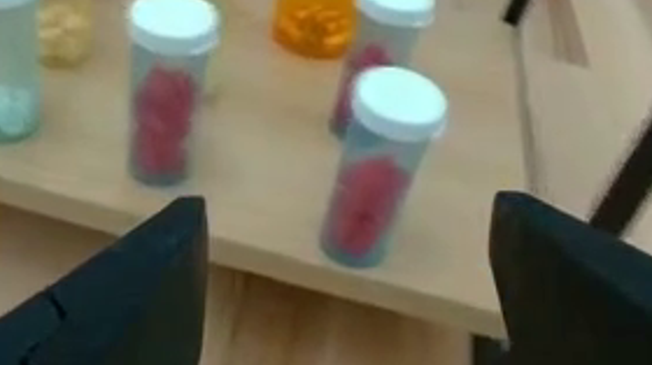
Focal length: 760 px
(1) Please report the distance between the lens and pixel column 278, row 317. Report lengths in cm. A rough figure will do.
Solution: 28 centimeters
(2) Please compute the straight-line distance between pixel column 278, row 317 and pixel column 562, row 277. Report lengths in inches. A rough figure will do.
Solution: 8 inches
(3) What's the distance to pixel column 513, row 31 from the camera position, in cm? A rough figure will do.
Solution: 38 centimeters
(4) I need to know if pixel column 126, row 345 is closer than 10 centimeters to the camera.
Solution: Yes
